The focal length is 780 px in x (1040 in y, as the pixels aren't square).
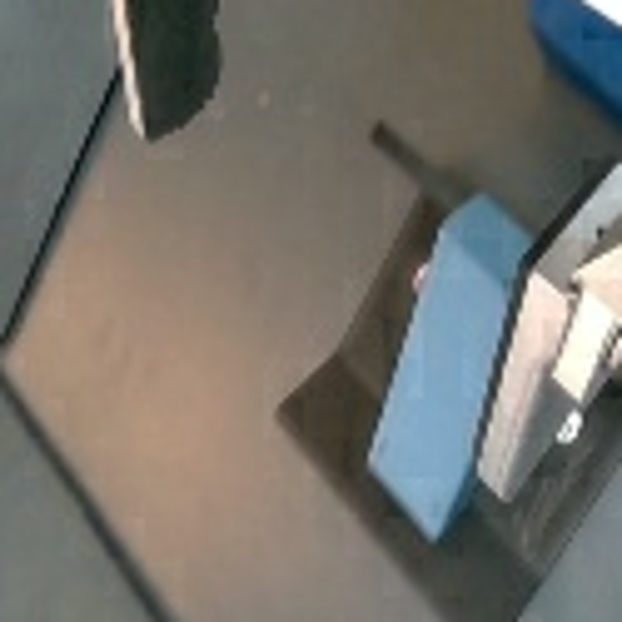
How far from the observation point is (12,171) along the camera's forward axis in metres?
0.440

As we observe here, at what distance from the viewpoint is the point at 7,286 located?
458mm

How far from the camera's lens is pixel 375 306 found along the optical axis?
14.15 inches

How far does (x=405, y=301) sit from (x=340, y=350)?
0.117 ft

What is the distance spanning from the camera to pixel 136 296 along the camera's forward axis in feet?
1.405

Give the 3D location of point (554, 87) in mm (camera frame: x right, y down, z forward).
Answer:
(103, -71, 338)

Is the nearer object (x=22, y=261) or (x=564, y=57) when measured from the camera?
(x=564, y=57)

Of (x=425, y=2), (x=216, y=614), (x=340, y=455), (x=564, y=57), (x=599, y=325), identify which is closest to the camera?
(x=599, y=325)

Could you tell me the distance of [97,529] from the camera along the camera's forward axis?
433mm

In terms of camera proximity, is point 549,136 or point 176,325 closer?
point 549,136

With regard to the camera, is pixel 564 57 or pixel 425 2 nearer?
pixel 564 57

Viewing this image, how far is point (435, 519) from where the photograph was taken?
1.030 feet

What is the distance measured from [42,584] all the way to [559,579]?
0.264 meters

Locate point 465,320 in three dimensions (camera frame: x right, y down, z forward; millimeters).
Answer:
(53, 3, 271)

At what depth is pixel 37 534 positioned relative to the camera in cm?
41.9

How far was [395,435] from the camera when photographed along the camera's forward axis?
12.45 inches

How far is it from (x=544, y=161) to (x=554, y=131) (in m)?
0.010

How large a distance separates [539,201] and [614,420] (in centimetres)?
7.6

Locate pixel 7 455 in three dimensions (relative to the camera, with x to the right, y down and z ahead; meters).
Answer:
(-0.176, 0.063, 0.442)

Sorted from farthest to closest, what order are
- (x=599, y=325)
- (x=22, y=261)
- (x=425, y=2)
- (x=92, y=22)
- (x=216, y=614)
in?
(x=22, y=261)
(x=92, y=22)
(x=216, y=614)
(x=425, y=2)
(x=599, y=325)

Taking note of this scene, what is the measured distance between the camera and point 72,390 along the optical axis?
0.446 metres

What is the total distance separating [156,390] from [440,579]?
180mm

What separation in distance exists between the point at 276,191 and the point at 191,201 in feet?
0.167
